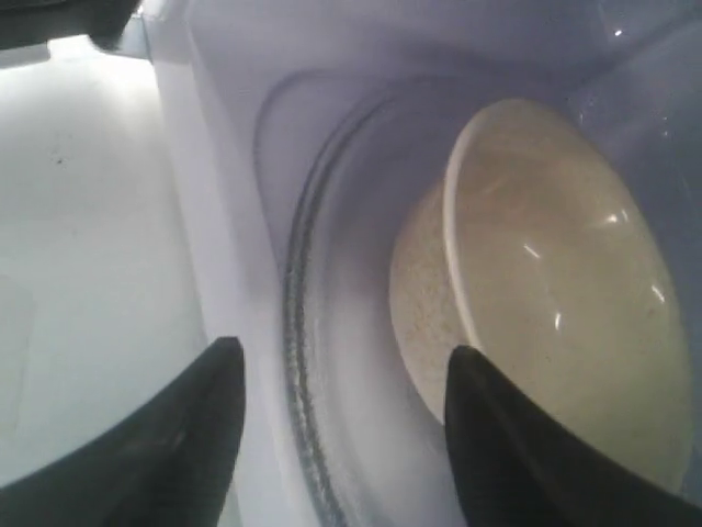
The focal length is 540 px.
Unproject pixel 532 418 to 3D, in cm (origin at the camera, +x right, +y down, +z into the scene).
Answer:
(3.0, 2.9, 8.8)

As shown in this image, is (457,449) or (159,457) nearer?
(159,457)

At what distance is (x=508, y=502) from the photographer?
0.271 ft

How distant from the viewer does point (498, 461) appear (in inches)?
3.46

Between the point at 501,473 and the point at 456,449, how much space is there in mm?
25

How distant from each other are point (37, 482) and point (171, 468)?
0.051 ft

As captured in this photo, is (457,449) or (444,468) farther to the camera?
(444,468)

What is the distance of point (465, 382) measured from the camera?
105 mm

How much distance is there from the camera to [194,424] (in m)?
0.083

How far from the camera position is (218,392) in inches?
3.73

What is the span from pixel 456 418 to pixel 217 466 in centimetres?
4.7

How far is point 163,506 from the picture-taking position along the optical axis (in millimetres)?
69

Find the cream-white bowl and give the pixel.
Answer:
[548, 286]

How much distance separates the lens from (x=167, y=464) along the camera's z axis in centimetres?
7.1

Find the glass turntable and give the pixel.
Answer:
(319, 331)

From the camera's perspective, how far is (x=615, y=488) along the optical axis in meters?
0.070

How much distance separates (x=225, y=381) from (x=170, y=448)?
0.024 meters

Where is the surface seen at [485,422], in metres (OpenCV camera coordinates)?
(0.023, 0.031, 0.094)
